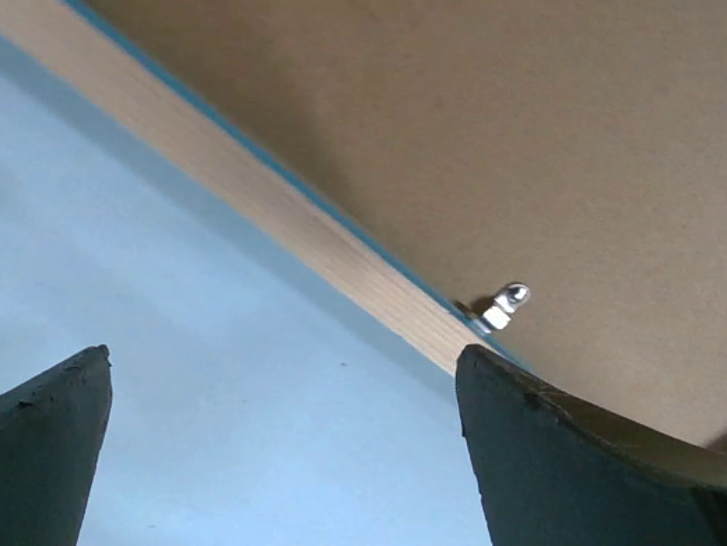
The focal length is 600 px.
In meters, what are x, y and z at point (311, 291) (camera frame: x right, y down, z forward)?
(-0.017, 0.006, 0.189)

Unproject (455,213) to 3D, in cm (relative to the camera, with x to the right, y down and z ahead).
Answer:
(2.5, -1.7, 17.6)

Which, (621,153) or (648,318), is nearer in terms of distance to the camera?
(621,153)

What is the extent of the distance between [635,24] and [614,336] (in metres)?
0.095

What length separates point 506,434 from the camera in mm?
119

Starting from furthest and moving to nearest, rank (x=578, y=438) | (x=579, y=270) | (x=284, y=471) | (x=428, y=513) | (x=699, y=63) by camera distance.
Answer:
(x=428, y=513), (x=284, y=471), (x=579, y=270), (x=699, y=63), (x=578, y=438)

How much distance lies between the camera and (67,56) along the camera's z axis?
0.130m

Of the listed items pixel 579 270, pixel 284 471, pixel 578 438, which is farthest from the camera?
pixel 284 471

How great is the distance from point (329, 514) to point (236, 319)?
0.323 ft

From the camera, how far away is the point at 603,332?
0.669 feet

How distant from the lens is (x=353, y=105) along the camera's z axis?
0.157 metres

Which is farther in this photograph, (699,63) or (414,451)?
(414,451)

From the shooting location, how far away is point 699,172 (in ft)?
0.597

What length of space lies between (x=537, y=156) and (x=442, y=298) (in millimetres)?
47

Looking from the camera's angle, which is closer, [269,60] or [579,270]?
[269,60]

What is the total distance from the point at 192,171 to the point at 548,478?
0.104 m

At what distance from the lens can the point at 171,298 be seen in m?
0.183

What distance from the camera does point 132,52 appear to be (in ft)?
0.441

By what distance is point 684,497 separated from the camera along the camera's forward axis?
6.8cm

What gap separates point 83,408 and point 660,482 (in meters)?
0.105

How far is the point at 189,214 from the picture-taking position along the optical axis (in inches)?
6.72

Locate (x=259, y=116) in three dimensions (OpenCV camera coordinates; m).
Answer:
(-0.027, -0.040, 0.154)

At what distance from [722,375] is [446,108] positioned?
0.458ft
